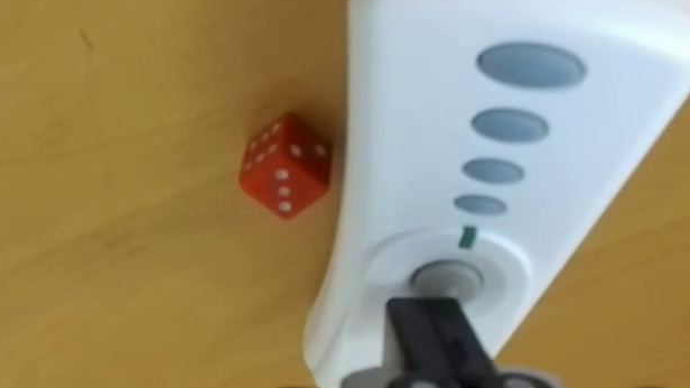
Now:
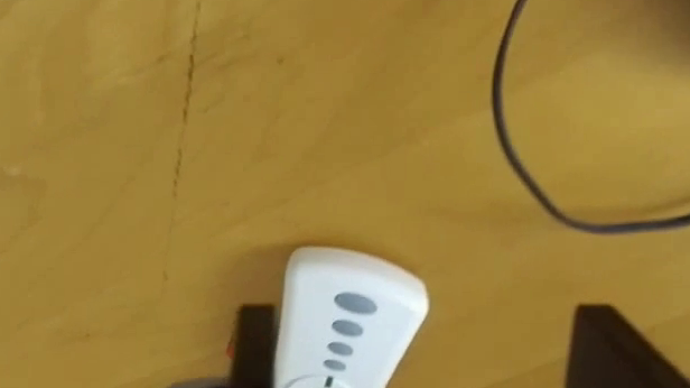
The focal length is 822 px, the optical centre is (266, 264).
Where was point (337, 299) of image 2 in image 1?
[484, 62]
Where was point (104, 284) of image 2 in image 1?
out of view
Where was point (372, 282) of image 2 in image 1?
[567, 3]
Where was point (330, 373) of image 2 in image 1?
[472, 221]
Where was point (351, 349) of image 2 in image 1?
[519, 169]
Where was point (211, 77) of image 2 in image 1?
out of view
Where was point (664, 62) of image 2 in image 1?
out of view
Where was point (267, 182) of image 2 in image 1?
out of view
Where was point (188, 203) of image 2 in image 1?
out of view
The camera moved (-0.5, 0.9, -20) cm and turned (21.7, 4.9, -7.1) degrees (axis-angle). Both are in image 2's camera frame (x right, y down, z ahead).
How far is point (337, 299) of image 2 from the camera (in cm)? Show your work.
In image 1: (484, 62)
Lens distortion: small
With the camera's turn undone = (484, 62) rotated by (-21.7, -4.9, 7.1) degrees = (410, 401)
Disparity in y = 401 - 299 = 102 px
Pixels from centre = 401 - 264 = 137 px
Depth = (focal length × move down - pixels from centre × move ahead) / disparity = (822 × 0.9 - 137 × (-20)) / 102 = (739.8 - (-2740)) / 102 = 3479.8 / 102 = 34.1 cm
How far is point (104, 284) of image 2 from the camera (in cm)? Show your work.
In image 1: out of view, so can't triangulate
Depth by eye ≈ 38.5 cm
